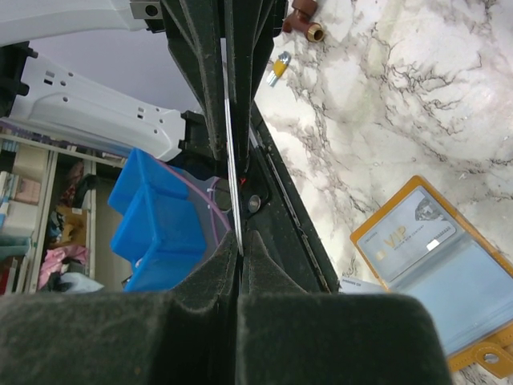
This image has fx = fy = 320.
The silvery VIP credit card located at (415, 226) would linger in the frame longest under a pan in which direction, right or left? Format: JSON
=> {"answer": "right"}
Suppose the image is mirrored across its vertical midline. Is the card holder located at (419, 246) then left or right of centre? Format: JSON
=> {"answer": "left"}
